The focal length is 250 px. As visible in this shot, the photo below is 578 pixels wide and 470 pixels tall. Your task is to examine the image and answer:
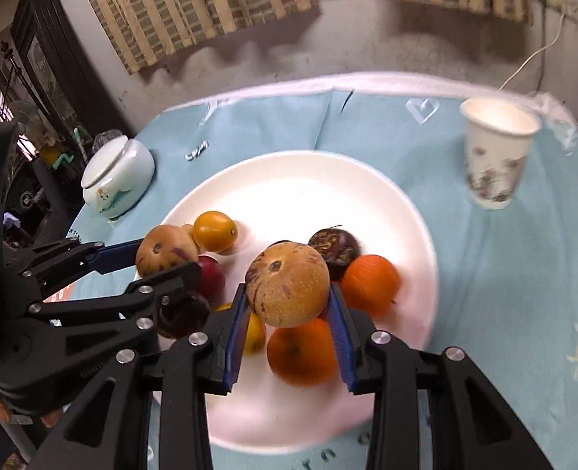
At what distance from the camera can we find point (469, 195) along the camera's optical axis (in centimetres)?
18.5

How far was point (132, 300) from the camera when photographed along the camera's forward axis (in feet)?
0.319

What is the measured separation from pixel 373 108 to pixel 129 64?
3.703 ft

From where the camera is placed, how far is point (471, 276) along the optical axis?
6.03 inches

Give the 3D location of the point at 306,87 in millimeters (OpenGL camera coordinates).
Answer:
(28, 236, -358)

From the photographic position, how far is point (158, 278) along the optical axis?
4.92 inches

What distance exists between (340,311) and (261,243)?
0.138 m

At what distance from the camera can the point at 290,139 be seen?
296mm

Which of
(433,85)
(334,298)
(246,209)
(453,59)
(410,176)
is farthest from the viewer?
(453,59)

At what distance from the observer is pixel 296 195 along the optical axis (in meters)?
0.233

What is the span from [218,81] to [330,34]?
50.4cm

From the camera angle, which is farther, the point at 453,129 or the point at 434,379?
the point at 453,129

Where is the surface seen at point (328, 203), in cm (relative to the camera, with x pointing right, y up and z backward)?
(3.5, 2.7, -21.8)

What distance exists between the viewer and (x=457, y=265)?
0.531ft

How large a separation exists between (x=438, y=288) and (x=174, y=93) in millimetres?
1268

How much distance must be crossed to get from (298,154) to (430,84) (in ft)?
0.793

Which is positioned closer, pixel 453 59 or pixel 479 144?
pixel 479 144

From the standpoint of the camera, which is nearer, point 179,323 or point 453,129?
point 179,323

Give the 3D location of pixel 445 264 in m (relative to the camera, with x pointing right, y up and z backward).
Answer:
(0.119, -0.024, -0.166)

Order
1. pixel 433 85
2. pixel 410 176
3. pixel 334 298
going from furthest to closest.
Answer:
1. pixel 433 85
2. pixel 410 176
3. pixel 334 298

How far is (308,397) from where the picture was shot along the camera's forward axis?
5.62 inches

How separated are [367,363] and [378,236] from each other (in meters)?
0.129

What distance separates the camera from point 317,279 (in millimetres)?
106
